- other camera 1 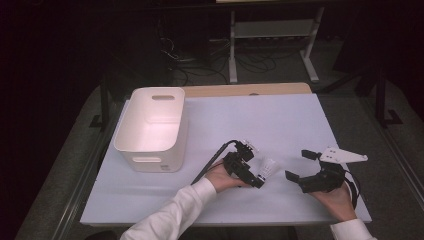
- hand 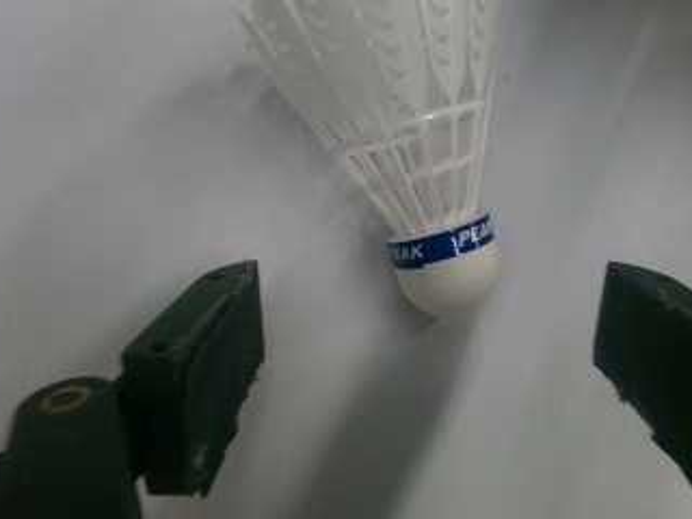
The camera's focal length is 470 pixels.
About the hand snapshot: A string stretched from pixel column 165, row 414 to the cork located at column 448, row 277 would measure 6.7 centimeters.
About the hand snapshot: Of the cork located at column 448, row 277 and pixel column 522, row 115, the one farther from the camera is pixel column 522, row 115.
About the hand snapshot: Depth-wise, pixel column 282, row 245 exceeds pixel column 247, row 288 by 3.8 centimeters.
